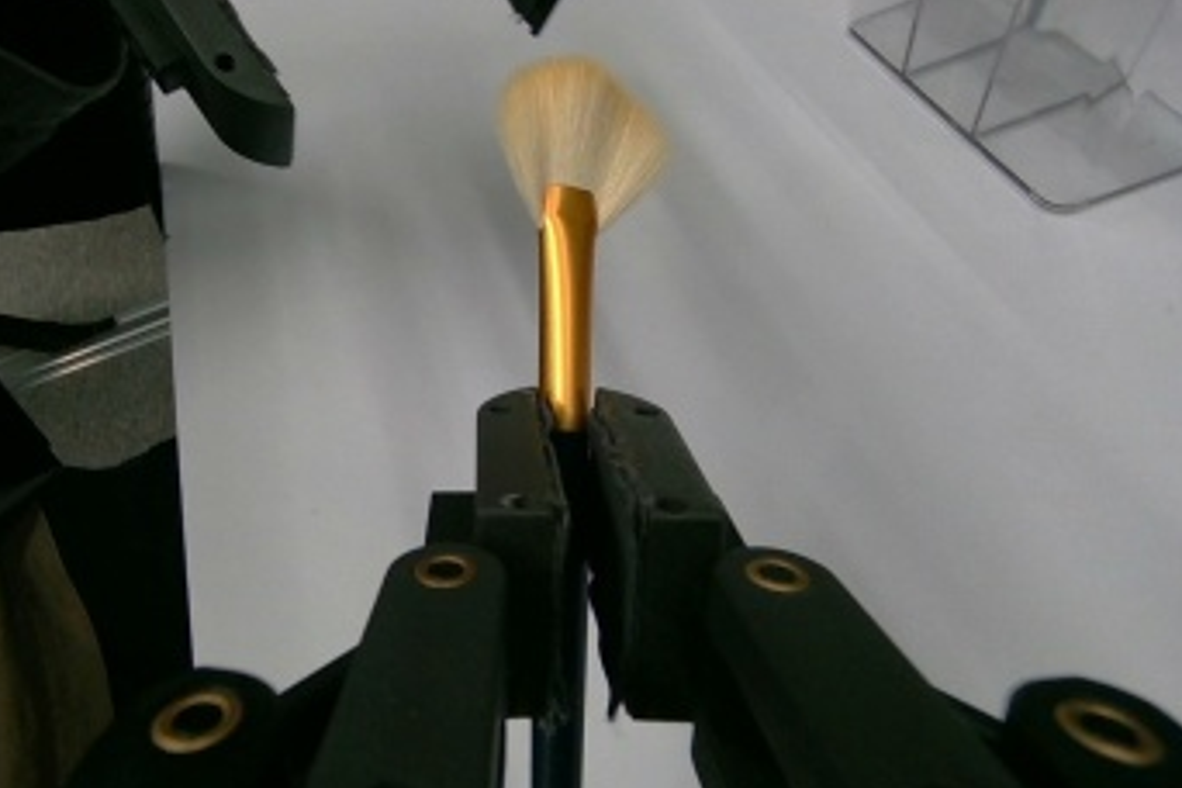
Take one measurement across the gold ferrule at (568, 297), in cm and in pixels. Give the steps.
Real span ≈ 2.9 cm
Edge pixels: (568, 188), (568, 430)
Span in the image = 430 - 188 = 242 px
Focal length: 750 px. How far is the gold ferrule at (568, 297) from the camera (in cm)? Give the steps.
Distance = focal length * real span / span in the image = 750 * 2.9 / 242 = 9.0 cm
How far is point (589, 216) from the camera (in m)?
0.090
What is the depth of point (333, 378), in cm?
26.6
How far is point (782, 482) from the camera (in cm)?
20.7
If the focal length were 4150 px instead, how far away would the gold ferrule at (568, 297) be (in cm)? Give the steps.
Distance = focal length * real span / span in the image = 4150 * 2.9 / 242 = 49.7 cm
